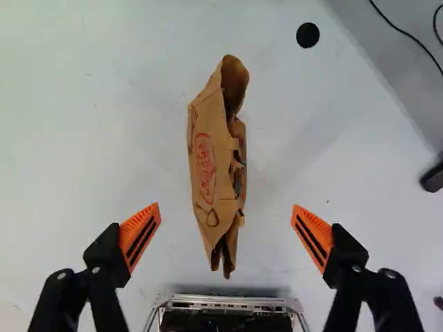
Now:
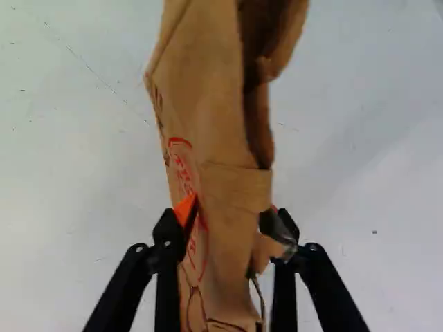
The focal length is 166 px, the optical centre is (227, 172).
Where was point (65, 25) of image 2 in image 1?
[128, 67]
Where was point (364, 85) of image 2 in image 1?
[311, 105]
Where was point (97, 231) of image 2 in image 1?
[138, 200]
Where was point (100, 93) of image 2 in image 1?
[148, 109]
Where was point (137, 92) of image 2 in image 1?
[171, 109]
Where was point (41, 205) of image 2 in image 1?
[100, 182]
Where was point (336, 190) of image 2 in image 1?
[297, 171]
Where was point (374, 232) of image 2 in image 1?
[326, 201]
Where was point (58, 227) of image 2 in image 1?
[110, 198]
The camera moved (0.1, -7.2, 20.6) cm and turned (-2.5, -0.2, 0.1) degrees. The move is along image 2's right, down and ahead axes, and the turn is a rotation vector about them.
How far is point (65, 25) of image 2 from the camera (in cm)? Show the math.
Match in image 1: (128, 67)
Lens distortion: too large to triangulate
Depth by eye ~ 30.6 cm
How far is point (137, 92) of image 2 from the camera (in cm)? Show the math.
Match in image 1: (171, 109)
Lens distortion: small
Without the rotation = (171, 109) rotated by (2.5, 0.2, -0.1) degrees = (171, 101)
Shift in x = 171 - 137 = 34 px
Pixels from centre = 171 - 227 = -56 px
Depth = (focal length * move right - pixels from centre * move ahead) / shift = (166 * 0.1 - (-56) * 20.6) / 34 = (16.6 - (-1153.6)) / 34 = 1170.2 / 34 = 34.4 cm
